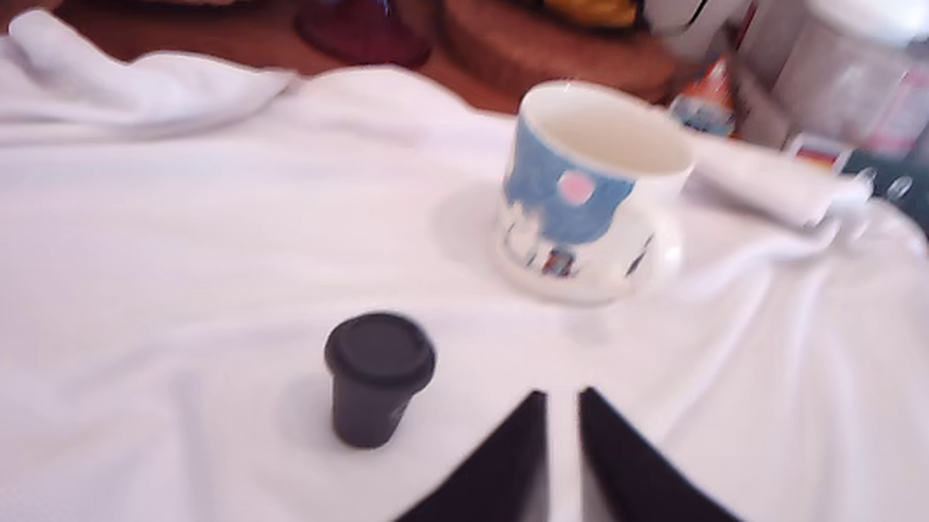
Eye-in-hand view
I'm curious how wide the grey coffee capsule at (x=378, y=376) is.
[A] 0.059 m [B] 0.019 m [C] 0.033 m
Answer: C
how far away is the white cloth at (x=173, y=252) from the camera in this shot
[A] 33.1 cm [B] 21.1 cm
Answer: A
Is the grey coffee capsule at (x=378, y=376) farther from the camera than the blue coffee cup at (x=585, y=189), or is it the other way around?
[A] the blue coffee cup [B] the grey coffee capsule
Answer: A
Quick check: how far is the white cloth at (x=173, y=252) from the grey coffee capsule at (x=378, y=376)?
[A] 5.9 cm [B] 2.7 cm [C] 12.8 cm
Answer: C
